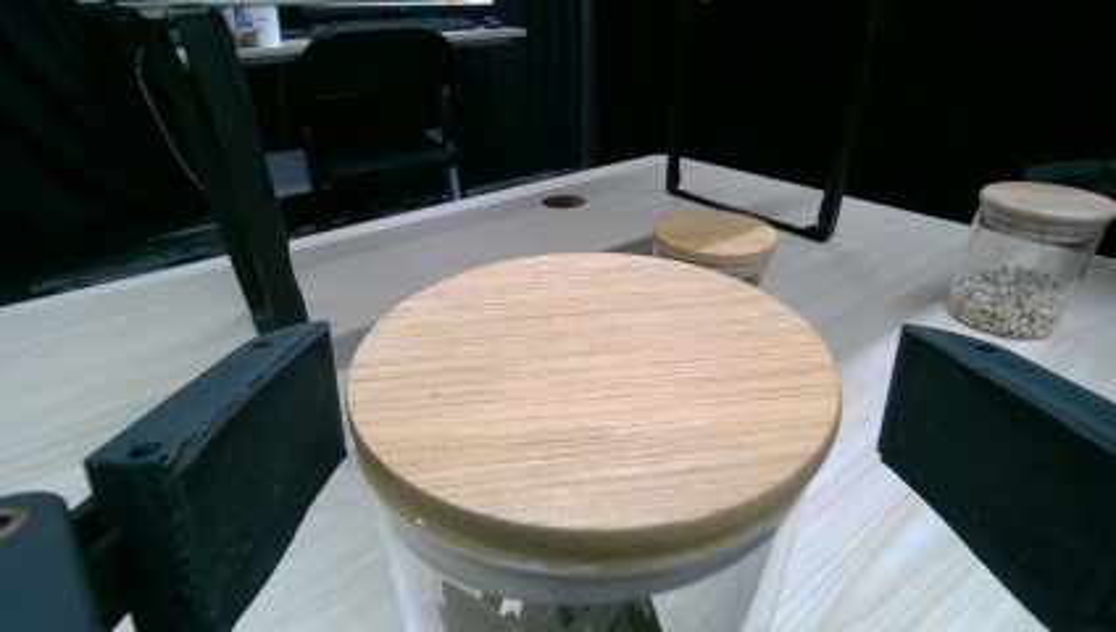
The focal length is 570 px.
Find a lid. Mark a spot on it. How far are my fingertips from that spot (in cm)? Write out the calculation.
Where the fingertips would meet: pixel (606, 354), depth ≈ 11.4 cm
Lid: pixel (714, 238), depth ≈ 30.9 cm
Forward = object depth - fingertip depth = 30.9 - 11.4 = 19.5 cm
Right of the fingertips ≈ 7.5 cm
Down from the fingertips ≈ -5.0 cm
Straight-line distance = √(forward² + right² + down²) = √(19.5² + 7.5² + (-5.0)²) = 21.5 cm
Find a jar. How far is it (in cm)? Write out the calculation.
Pixel: (1040, 222)
Edges: (1004, 335), (1053, 185)
Span in the image = √((1053 - 1004)² + (335 - 185)²) = 158 px
Physical span ≈ 10.0 cm
Distance = focal length × physical span / span in the image = 570 × 10.0 / 158 = 36.1 cm
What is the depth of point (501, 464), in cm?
6.4
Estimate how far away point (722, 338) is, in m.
0.087
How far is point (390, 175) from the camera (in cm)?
165.5
